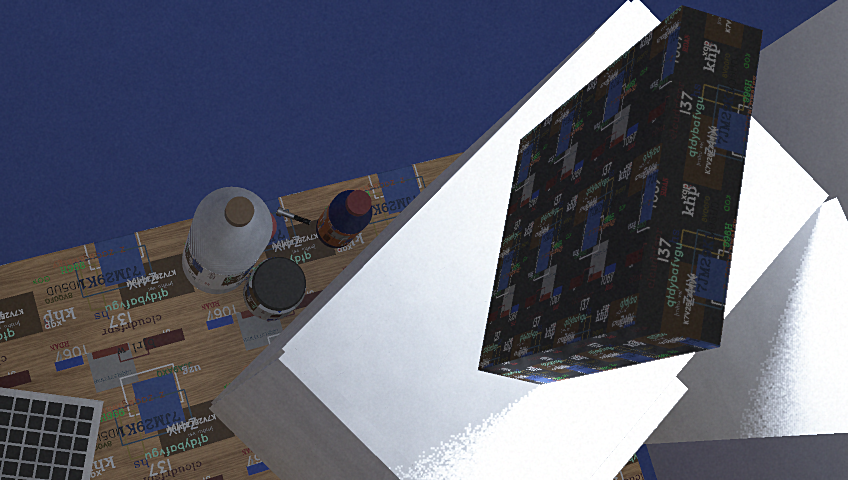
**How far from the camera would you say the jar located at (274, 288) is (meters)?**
1.47 m

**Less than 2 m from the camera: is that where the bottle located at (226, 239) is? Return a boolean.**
True

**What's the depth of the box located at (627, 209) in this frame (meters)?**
0.68 m

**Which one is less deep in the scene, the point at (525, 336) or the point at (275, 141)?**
The point at (525, 336)

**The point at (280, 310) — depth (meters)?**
1.47 m

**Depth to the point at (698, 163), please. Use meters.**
0.65 m

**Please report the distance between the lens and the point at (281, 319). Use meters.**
1.56 m

